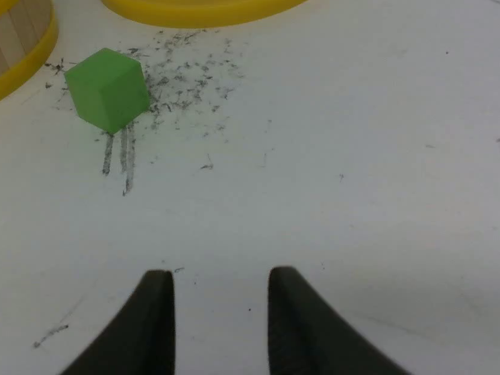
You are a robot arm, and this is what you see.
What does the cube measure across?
Approximately 1.9 inches.
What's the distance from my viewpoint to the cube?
About 12.5 inches.
